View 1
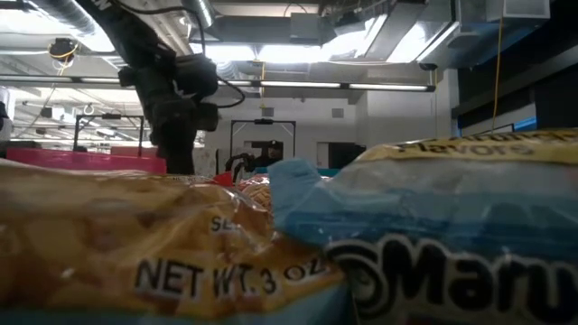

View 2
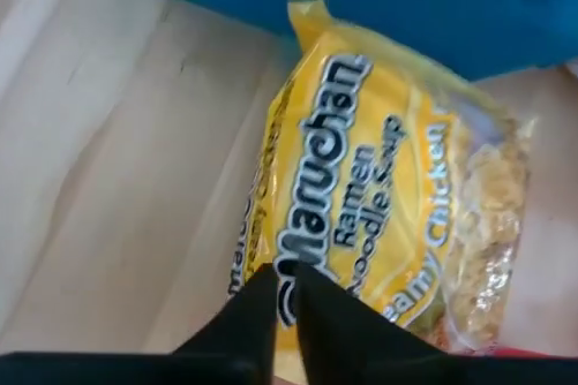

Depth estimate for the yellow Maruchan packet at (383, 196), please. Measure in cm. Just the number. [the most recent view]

12.0

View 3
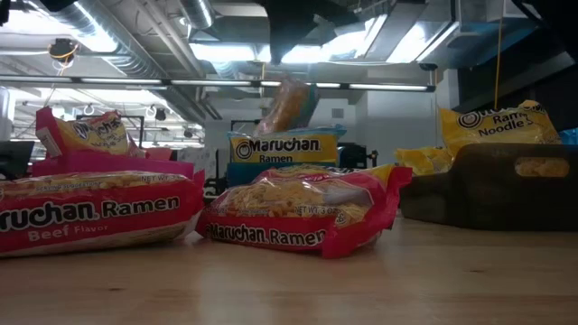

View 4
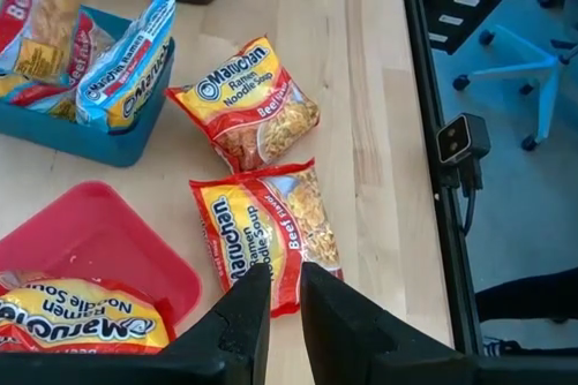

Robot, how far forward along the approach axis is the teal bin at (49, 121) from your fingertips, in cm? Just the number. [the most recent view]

21.6

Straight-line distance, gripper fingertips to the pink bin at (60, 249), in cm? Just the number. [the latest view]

25.9

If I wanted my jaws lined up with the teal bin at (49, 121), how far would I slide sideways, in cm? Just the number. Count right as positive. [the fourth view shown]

-17.5

